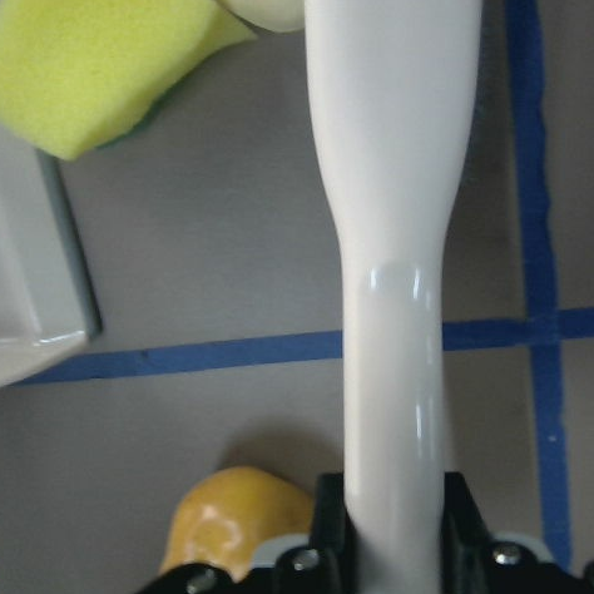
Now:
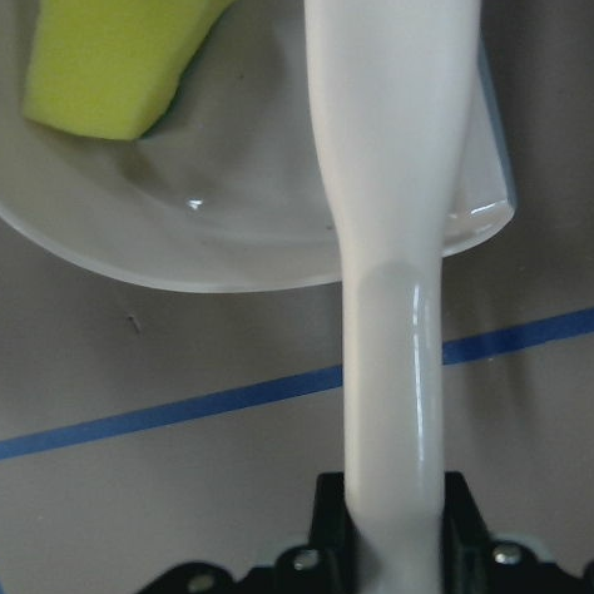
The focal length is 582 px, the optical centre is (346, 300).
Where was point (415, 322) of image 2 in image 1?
moved
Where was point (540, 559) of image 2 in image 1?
on the gripper
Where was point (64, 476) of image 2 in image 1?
out of view
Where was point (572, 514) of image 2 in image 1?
out of view
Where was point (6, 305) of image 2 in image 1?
out of view
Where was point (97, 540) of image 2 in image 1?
out of view
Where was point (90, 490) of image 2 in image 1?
out of view
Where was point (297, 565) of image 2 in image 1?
on the gripper
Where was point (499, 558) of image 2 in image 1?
on the gripper
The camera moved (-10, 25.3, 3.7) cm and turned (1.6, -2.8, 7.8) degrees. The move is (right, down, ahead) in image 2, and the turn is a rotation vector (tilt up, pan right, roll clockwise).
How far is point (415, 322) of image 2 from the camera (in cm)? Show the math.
Same point in image 1: it moved, so can't triangulate
Depth: about 13.4 cm
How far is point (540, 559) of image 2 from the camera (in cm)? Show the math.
Same point in image 1: it moves with the camera, so can't triangulate
Depth: about 11.3 cm
